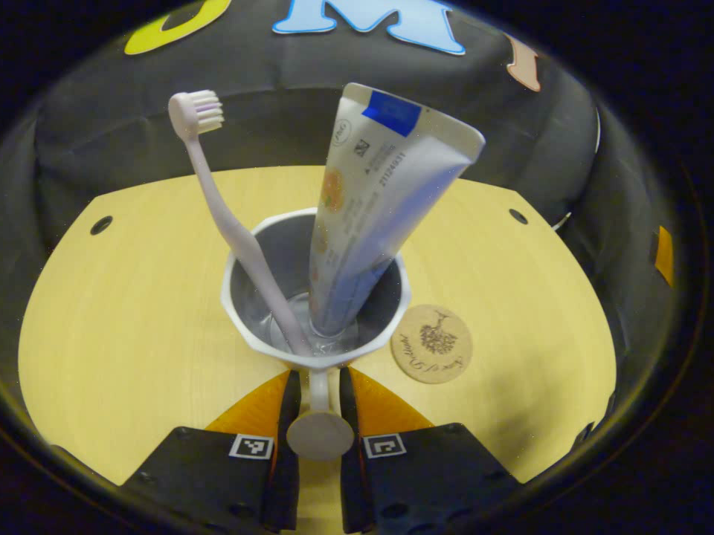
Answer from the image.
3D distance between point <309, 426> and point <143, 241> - 35.0 centimeters
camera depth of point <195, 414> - 12.6 centimeters
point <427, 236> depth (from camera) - 33.0 centimeters
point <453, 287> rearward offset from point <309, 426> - 20.4 centimeters
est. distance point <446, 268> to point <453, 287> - 3.2 centimeters
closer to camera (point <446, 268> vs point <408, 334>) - Point <408, 334>
